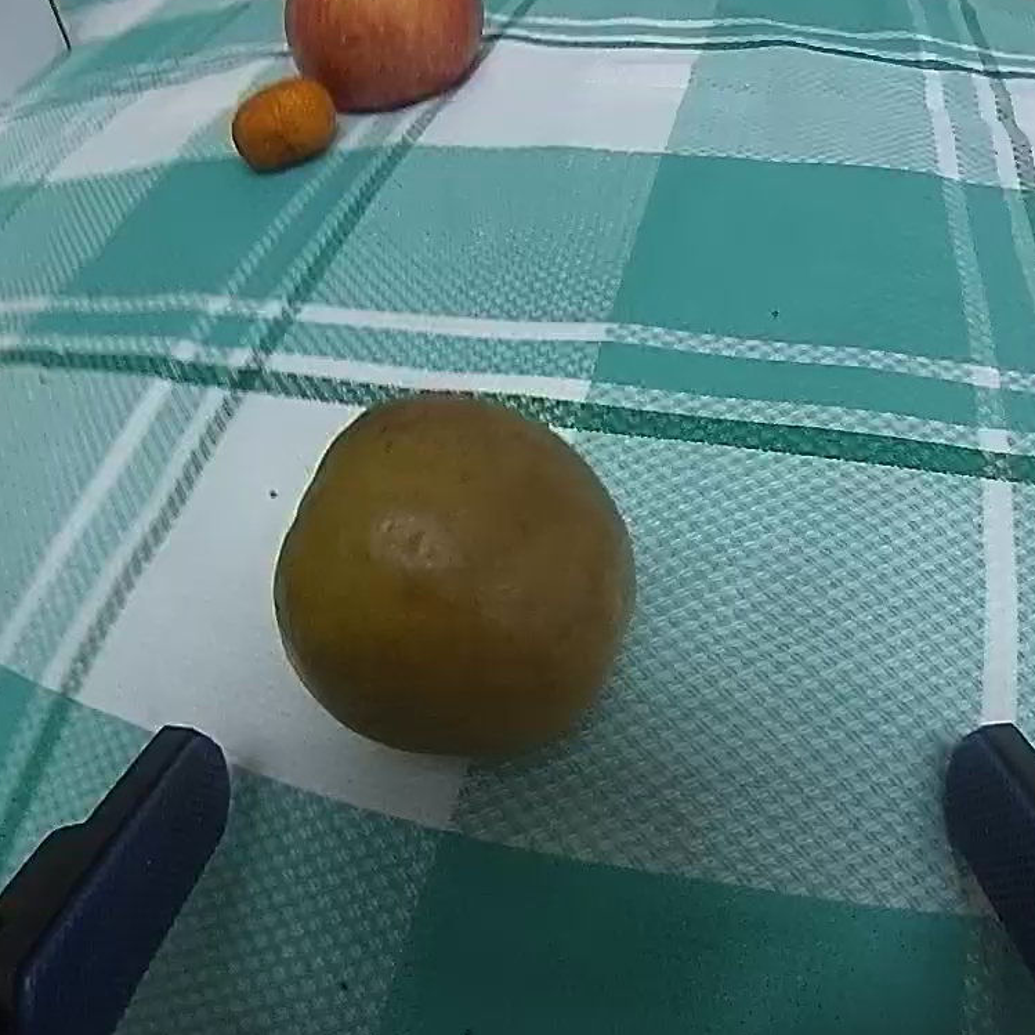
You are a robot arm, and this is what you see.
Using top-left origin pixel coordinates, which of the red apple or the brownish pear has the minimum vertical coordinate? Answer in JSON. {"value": "the red apple"}
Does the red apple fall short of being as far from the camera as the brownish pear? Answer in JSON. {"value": "no"}
